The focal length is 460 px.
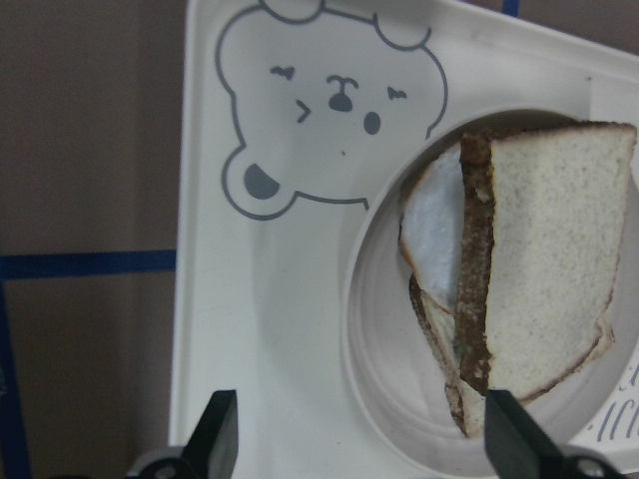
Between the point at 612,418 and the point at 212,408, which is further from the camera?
the point at 612,418

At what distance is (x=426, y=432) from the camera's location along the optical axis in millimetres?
270

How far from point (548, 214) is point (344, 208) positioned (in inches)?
3.74

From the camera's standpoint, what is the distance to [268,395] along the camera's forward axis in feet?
0.773

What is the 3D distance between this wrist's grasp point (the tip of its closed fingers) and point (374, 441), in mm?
115

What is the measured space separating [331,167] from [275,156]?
0.029 meters

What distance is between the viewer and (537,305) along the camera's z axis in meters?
0.227

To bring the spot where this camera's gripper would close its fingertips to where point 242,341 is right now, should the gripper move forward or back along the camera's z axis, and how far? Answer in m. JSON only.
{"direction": "forward", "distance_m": 0.067}

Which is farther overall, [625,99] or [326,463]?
[625,99]

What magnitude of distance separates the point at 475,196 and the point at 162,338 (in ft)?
0.517

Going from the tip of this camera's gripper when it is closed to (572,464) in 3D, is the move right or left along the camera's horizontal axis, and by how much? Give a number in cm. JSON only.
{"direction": "right", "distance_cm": 4.4}

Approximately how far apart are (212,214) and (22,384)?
4.31 inches

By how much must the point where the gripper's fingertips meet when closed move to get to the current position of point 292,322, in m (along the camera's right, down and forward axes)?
(-0.028, -0.016, 0.074)

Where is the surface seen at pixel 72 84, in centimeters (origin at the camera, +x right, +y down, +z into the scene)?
(-10.2, -6.4, 18.8)

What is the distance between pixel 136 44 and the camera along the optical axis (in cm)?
19.4

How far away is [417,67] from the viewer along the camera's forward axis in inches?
9.20

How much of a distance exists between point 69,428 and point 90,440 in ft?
0.036

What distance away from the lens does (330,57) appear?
0.718 ft

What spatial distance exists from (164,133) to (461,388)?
0.195m

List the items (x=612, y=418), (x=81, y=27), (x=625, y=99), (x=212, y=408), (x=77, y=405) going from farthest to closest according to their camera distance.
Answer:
1. (x=612, y=418)
2. (x=625, y=99)
3. (x=77, y=405)
4. (x=81, y=27)
5. (x=212, y=408)

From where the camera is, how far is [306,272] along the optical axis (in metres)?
0.232

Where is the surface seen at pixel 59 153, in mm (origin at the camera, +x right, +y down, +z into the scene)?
(-108, -36, 191)

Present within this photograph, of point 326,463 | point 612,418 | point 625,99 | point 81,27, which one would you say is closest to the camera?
point 81,27

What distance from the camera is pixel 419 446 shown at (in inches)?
10.59

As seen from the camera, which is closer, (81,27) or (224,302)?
(81,27)

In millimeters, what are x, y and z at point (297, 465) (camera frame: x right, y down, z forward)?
(-13, 120, 247)

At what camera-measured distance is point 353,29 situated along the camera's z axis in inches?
8.66
